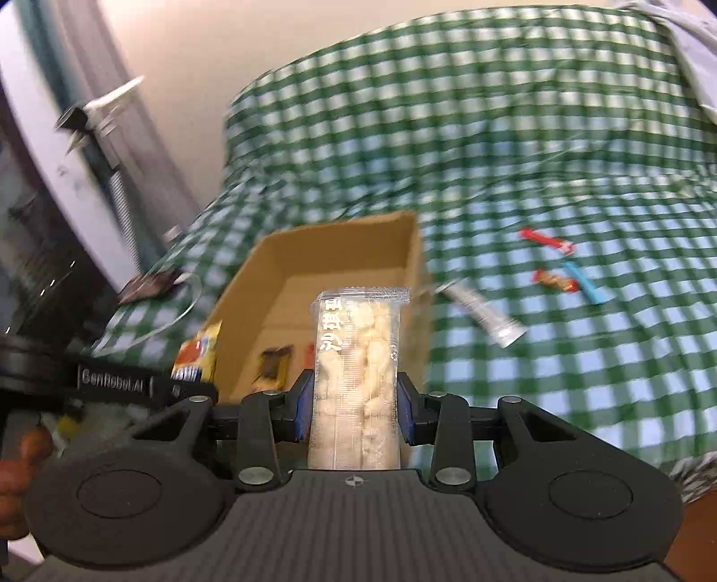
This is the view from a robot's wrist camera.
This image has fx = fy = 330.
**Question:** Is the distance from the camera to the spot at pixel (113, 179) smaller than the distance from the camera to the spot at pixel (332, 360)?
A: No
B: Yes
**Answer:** A

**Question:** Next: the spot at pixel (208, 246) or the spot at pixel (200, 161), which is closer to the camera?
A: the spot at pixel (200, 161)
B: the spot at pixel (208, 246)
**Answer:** B

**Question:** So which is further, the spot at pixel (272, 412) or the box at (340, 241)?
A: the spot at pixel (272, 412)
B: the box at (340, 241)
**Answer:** B

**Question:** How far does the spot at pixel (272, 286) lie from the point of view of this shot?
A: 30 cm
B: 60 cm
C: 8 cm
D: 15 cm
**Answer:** B

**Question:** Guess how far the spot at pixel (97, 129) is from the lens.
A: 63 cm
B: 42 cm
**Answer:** A

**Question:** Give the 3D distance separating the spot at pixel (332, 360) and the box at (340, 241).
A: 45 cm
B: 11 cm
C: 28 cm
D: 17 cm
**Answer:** A

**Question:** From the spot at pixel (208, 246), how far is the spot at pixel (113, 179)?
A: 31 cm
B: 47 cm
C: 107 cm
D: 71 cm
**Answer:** B

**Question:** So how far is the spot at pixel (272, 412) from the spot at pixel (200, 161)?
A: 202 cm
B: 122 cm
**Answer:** B

